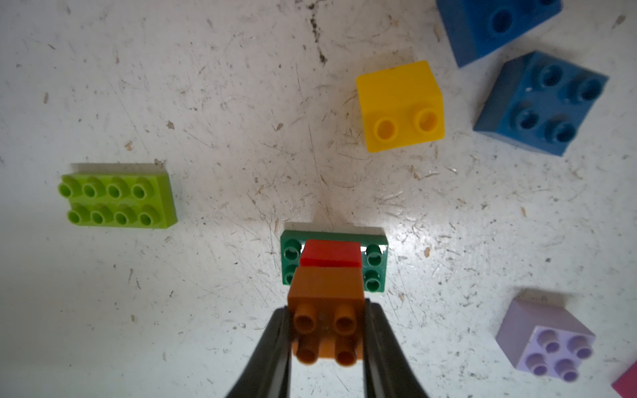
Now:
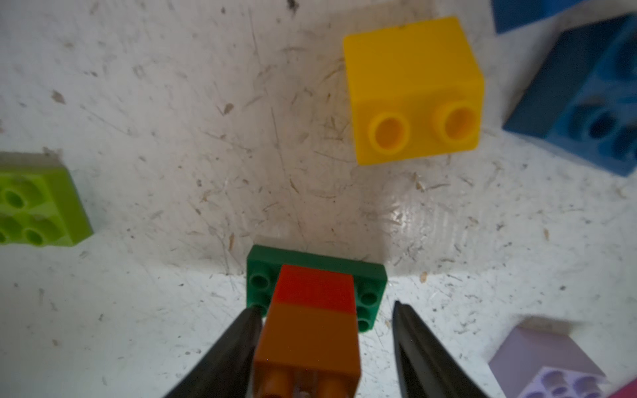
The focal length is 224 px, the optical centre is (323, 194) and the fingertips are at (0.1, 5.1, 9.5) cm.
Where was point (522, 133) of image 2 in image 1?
[485, 130]
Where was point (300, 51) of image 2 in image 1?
[328, 87]
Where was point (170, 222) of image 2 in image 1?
[232, 211]
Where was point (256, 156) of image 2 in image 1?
[297, 158]
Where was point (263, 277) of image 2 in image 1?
[293, 250]
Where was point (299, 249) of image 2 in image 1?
[327, 230]
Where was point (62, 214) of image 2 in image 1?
[163, 204]
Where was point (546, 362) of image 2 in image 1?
[539, 323]
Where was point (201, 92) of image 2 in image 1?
[262, 117]
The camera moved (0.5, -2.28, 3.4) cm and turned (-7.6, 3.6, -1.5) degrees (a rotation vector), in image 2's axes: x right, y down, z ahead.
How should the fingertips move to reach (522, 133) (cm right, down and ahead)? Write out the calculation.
In image 1: (485, 130)
Lens distortion: small
Corrected for the turn = (485, 130) rotated by (7.6, -3.6, 1.5) degrees = (473, 104)
Shift in x = 473 − 522 = -49 px
Pixels from centre = 473 − 323 = 150 px
Depth = (focal length × move right − pixels from centre × move ahead) / shift = (224 × 0.5 − 150 × 3.4) / (-49) = (112 − 510) / (-49) = -398 / (-49) = 8.1 cm
Right of the camera = (x − centre x) × depth / focal length = (522 − 323) × 8.1 / 224 = 7.2 cm
Down from the camera = (y − centre y) × depth / focal length = (133 − 194) × 8.1 / 224 = -2.2 cm
From the fingertips = (right, down, depth) − fingertips = (7.2, -2.2, 8.1) − (0.1, 5.1, 9.5) = (7.1, -7.3, -1.4) cm
Between the fingers? no
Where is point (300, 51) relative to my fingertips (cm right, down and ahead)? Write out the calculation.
In image 1: (328, 87)
Lens distortion: small
Corrected for the turn = (328, 87) rotated by (7.6, -3.6, 1.5) degrees = (317, 48)
Shift in x = 317 − 300 = 17 px
Pixels from centre = 317 − 323 = -6 px
Depth = (focal length × move right − pixels from centre × move ahead) / shift = (224 × 0.5 − (-6) × 3.4) / 17 = (112 − (-20.4)) / 17 = 132.4 / 17 = 7.8 cm
Right of the camera ≈ -0.8 cm
Down from the camera ≈ -4.6 cm
From the fingertips = (right, down, depth) − fingertips = (-0.8, -4.6, 7.8) − (0.1, 5.1, 9.5) = (-0.9, -9.7, -1.7) cm
Between the fingers? no
